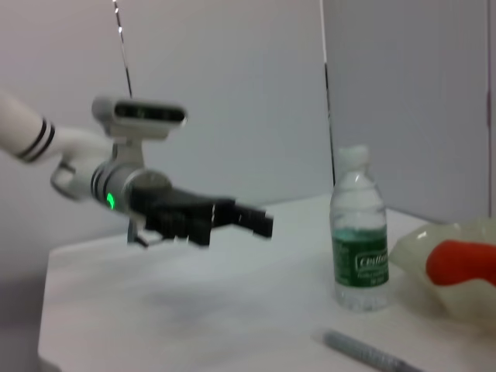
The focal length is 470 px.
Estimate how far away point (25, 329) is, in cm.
89.4
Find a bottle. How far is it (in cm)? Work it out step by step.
Location: (358, 241)
Edges: (353, 147), (364, 310)
Size in pixels = √((364 - 353)² + (310 - 147)²) = 163 px
True size ≈ 17.5 cm
Depth = focal length × true size / size in pixels = 470 × 17.5 / 163 = 50.5 cm
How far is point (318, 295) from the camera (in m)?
0.56
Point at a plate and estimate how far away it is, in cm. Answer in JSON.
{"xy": [422, 251], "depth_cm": 56.1}
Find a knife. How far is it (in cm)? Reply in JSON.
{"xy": [364, 353], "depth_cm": 41.3}
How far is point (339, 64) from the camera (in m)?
0.94
